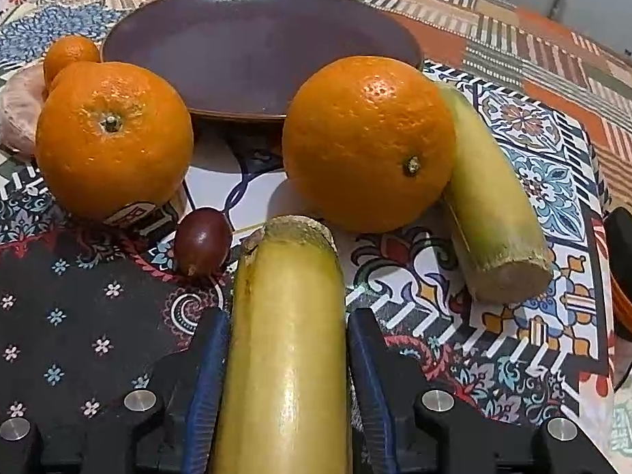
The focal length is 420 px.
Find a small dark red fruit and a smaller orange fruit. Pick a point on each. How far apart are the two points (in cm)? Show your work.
Small dark red fruit: at (202, 239), depth: about 14.3 cm
Smaller orange fruit: at (69, 54), depth: about 18.3 cm
Gap in the image plane: about 12.2 cm
Depth gap = 18.3 - 14.3 = 4.0 cm
Distance = sqrt(gap in the image plane^2 + depth gap^2) = sqrt(12.2^2 + 4.0^2) = 12.8 cm
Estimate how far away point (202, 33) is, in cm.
26.3
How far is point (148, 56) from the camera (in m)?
0.237
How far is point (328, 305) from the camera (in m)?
0.114
